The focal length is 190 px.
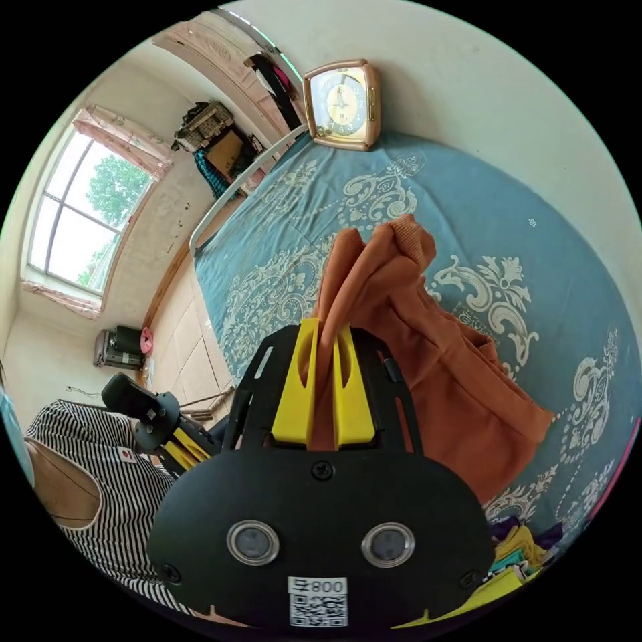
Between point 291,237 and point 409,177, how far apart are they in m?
0.434

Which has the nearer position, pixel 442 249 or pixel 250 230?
pixel 442 249

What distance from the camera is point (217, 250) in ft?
2.642

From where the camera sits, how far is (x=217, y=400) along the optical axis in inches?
56.92

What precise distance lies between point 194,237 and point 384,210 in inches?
37.49

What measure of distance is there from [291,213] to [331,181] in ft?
0.638

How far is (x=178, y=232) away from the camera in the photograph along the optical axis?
2.450 m

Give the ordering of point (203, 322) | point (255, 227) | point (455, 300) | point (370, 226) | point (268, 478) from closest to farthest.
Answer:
point (268, 478) < point (455, 300) < point (370, 226) < point (255, 227) < point (203, 322)

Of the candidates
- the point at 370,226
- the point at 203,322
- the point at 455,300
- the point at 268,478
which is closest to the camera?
the point at 268,478

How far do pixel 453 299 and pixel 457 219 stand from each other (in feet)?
0.736

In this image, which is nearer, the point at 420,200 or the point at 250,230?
the point at 420,200

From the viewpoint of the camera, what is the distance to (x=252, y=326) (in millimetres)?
577

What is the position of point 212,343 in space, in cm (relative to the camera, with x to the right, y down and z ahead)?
(-108.5, 17.2, 164.6)

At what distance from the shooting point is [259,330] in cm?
55.9

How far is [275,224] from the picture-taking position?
651 millimetres

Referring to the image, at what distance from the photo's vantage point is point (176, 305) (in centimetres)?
240.9

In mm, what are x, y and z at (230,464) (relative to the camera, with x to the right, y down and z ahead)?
(-28, 42, 43)

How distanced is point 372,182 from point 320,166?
302mm

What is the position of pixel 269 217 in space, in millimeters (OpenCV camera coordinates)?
(-222, -446, 680)

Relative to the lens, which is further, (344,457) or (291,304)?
(291,304)

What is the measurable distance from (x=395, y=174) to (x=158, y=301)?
4.369 metres

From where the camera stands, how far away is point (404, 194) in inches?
17.18

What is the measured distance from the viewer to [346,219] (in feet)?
1.675
